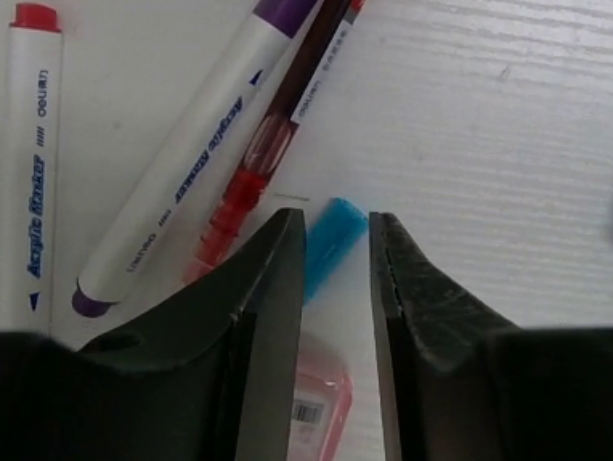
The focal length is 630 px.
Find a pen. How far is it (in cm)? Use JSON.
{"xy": [255, 48], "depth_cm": 16.7}
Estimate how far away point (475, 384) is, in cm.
4.1
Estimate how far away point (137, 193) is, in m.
0.171
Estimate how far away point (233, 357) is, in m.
0.075
